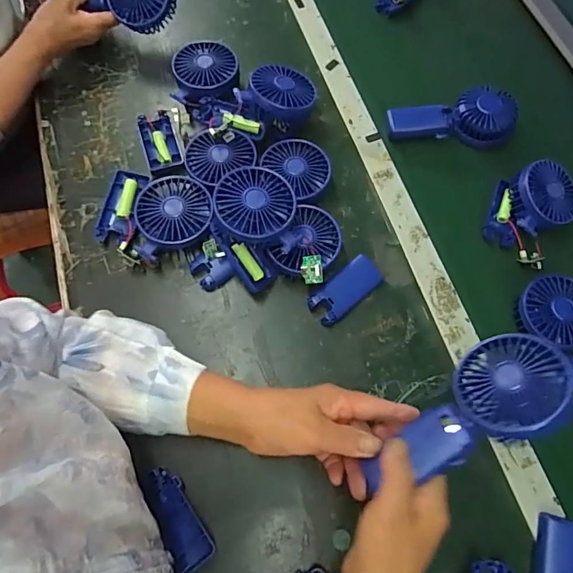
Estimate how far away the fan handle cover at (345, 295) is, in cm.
52.2
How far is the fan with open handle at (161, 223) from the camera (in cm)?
53.0
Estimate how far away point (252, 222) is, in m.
0.46
